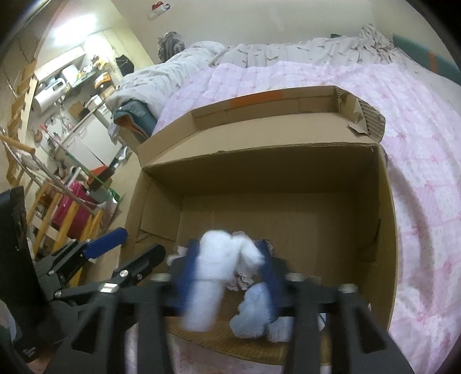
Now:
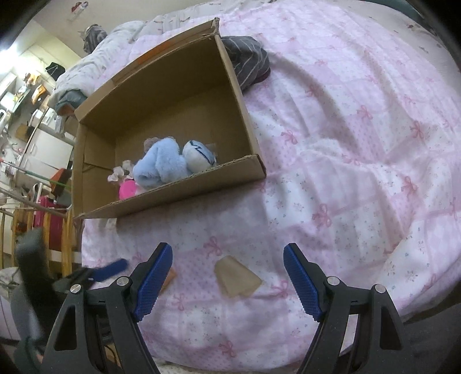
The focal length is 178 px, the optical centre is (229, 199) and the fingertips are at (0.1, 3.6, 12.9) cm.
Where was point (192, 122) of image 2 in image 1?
[296, 231]
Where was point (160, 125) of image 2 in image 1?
[253, 215]
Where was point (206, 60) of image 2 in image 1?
[350, 166]
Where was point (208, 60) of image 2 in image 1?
[353, 167]
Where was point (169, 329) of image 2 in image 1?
out of view
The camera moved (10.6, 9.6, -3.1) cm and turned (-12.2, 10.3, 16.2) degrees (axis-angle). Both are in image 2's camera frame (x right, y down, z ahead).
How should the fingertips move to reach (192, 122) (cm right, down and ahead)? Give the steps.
Same point in image 1: (296, 231)
Lens distortion: too large to triangulate
Estimated depth ≈ 25.6 cm
Right of the camera ≈ -5.8 cm
Down from the camera ≈ -12.2 cm
Offset = (right, down, depth) - fingertips = (-5.8, -12.2, 25.6) - (0.1, 3.6, 12.9) = (-5.9, -15.8, 12.7) cm
Would the fingertips close on that exact spot? no
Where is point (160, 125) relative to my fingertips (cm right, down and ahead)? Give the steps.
Same point in image 1: (253, 215)
Lens distortion: too large to triangulate
Estimated depth ≈ 27.4 cm
Right of the camera ≈ -11.9 cm
Down from the camera ≈ -12.9 cm
Offset = (right, down, depth) - fingertips = (-11.9, -12.9, 27.4) - (0.1, 3.6, 12.9) = (-12.0, -16.5, 14.5) cm
Would the fingertips close on that exact spot? no
